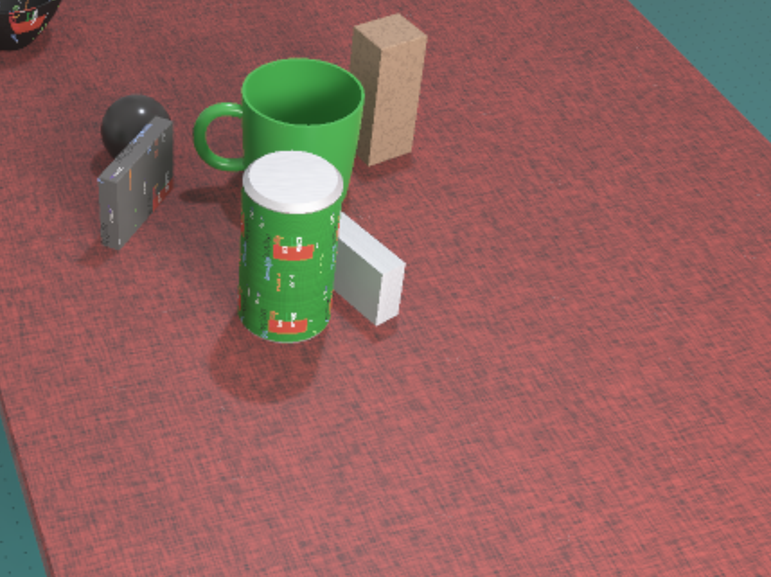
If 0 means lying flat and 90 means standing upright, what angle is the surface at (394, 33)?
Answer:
about 1°
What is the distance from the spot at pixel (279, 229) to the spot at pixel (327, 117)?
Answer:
about 23.3 cm
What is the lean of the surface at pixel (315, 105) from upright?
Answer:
about 4°
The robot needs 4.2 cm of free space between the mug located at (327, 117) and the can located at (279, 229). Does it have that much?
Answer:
yes
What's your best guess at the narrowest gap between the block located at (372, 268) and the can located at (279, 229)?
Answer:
about 1.4 cm
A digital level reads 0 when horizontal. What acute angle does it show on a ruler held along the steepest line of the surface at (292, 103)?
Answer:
about 86°
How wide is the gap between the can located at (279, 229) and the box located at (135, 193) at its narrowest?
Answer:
about 10.5 cm
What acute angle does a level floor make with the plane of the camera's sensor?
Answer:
about 49°
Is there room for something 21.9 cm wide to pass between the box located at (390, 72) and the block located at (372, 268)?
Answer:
no
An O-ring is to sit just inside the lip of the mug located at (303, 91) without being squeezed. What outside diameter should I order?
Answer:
about 8.7 cm
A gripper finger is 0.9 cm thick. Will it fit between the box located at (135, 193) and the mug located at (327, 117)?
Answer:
yes
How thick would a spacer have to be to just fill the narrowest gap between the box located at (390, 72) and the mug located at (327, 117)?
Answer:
about 1.8 cm
